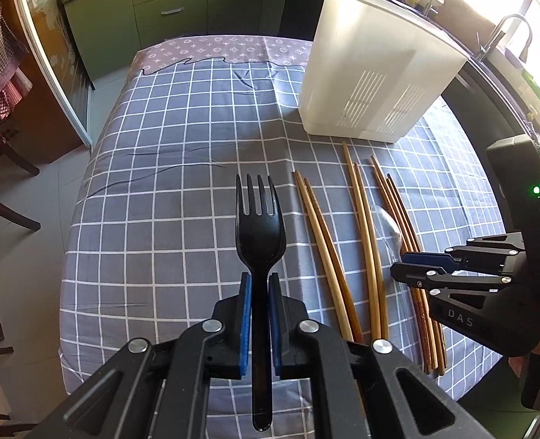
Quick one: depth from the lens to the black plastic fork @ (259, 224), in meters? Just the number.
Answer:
0.124
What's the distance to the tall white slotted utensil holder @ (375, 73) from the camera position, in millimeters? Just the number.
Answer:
160
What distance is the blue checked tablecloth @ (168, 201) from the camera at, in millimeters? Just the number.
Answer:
192
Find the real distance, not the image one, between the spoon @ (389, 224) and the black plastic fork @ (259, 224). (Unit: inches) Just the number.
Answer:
6.1
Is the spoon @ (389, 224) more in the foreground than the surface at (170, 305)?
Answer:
Nope
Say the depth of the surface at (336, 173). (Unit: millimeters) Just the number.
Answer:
229
